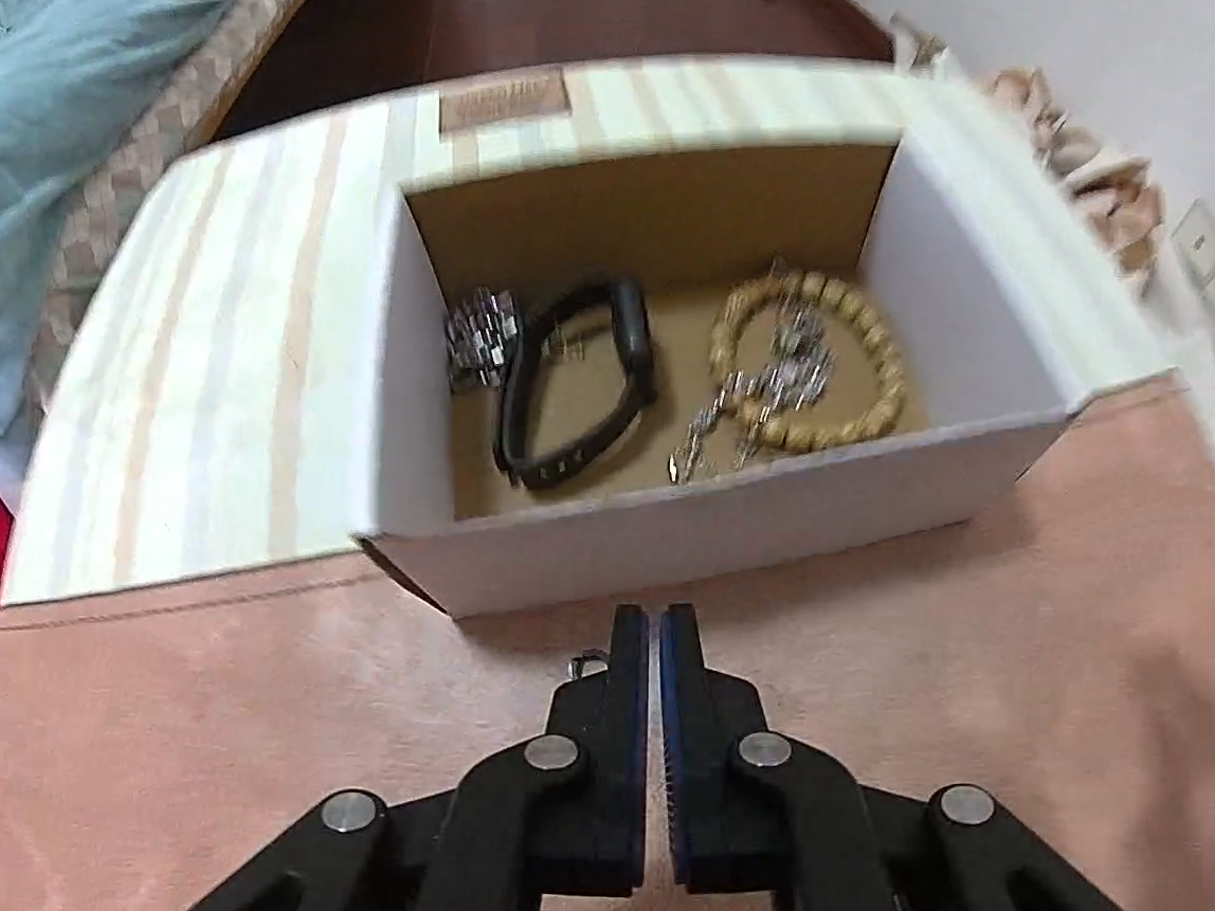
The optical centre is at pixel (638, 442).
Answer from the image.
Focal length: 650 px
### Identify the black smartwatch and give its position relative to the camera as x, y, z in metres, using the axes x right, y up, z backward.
[-0.034, -0.006, -0.201]

